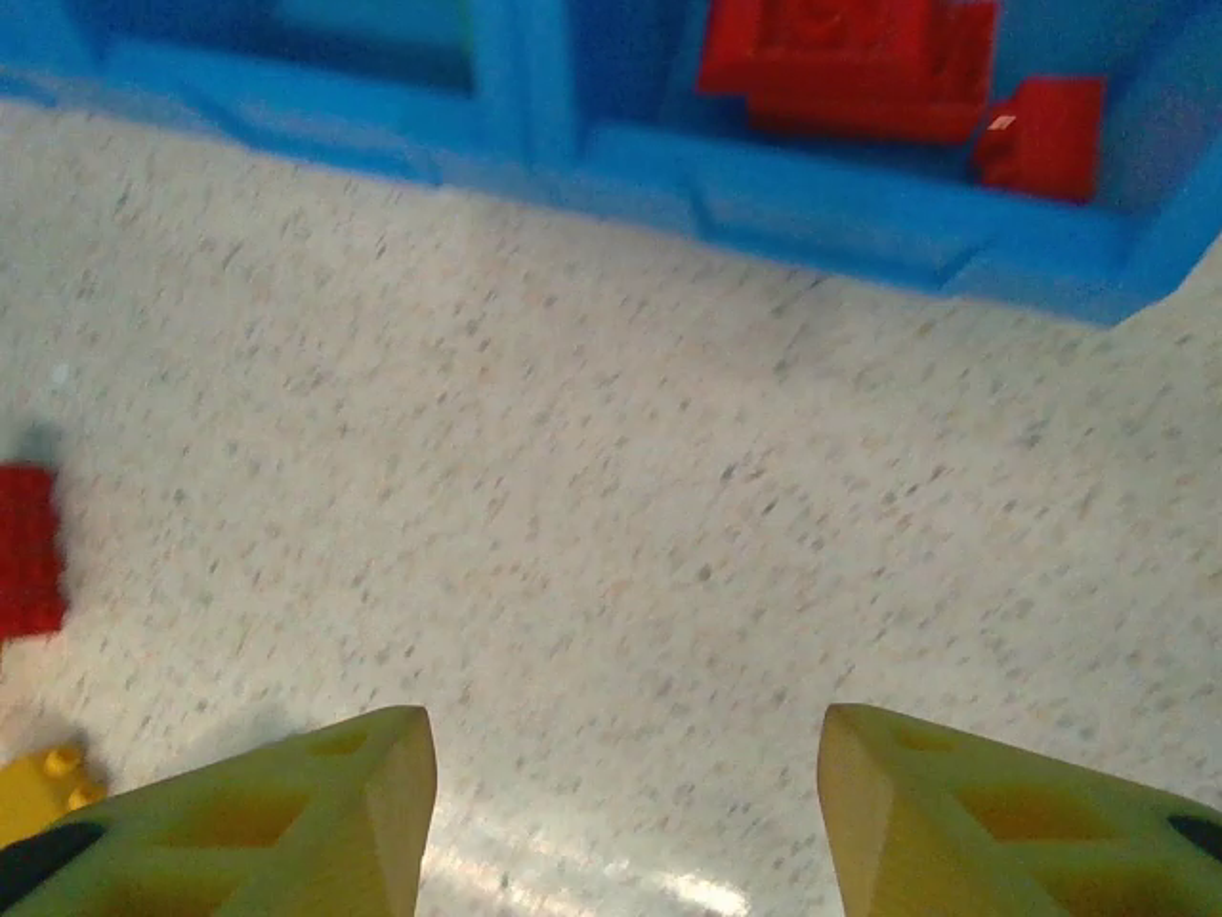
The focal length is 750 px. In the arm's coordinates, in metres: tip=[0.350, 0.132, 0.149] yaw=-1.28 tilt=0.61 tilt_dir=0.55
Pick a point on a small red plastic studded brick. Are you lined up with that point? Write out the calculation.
Small red plastic studded brick: at (31, 562)
Where the gripper would land if it went straight down: (703, 635)
Error right in the image ≈ -0.236 m
Error up in the image ≈ 0.023 m
Image right, in the arm's axes = (cos(yaw), sin(yaw)) = (cos(-1.28), sin(-1.28)) = (0.287, -0.958)
Image up, in the arm's axes = (-sin(yaw), cos(yaw)) = (0.958, 0.287)
Move = error right · image right + error up · image up = -0.236 · (0.287, -0.958) + 0.023 · (0.958, 0.287) = (-0.046, 0.233) m
New position = tip + move = (0.350, 0.132) + (-0.046, 0.233) = (0.304, 0.365) m
Length of the move = √((-0.046)² + 0.233²) = 0.237 m
Lined up (within 0.02 m)? 0.237 ≥ 0.02, so no
